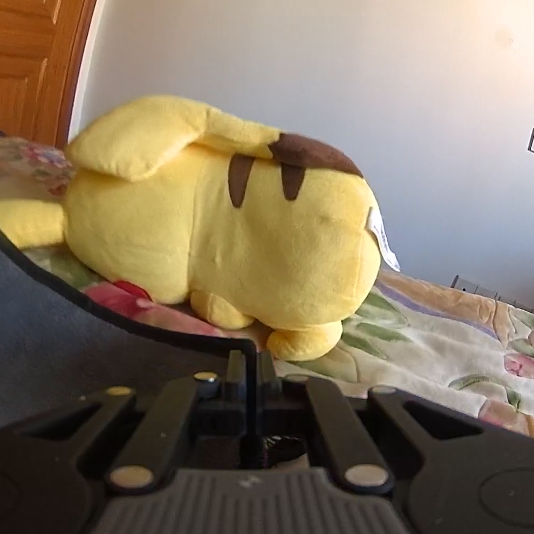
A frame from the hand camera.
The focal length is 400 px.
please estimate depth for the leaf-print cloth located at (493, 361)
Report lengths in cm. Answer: 47.0 centimeters
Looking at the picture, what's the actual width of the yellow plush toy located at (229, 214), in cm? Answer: 21.2 centimeters
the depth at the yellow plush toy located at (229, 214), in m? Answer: 0.399 meters
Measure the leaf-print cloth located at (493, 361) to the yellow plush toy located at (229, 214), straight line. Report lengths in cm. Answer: 40.8 centimeters
